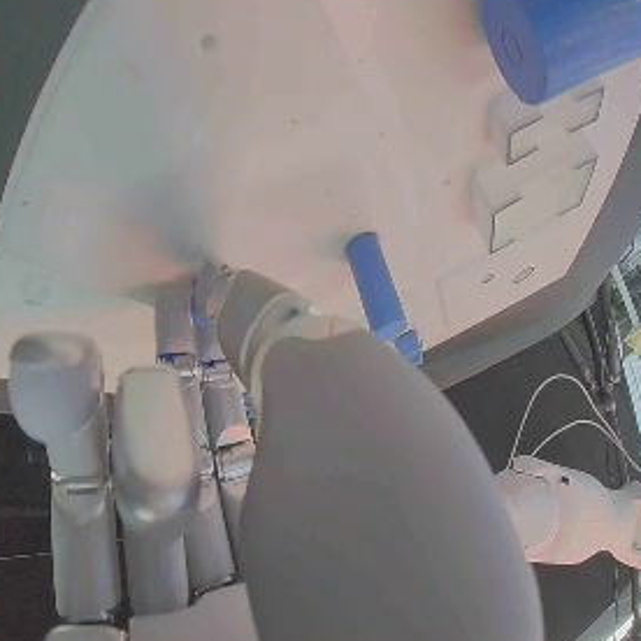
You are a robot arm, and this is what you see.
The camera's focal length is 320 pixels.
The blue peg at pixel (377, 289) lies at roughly 5.3 in from the camera.
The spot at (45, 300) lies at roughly 4.6 in from the camera.
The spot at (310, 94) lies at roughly 3.6 in from the camera.
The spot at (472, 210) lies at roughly 6.7 in from the camera.
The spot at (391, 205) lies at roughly 5.8 in from the camera.
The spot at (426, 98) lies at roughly 4.2 in from the camera.
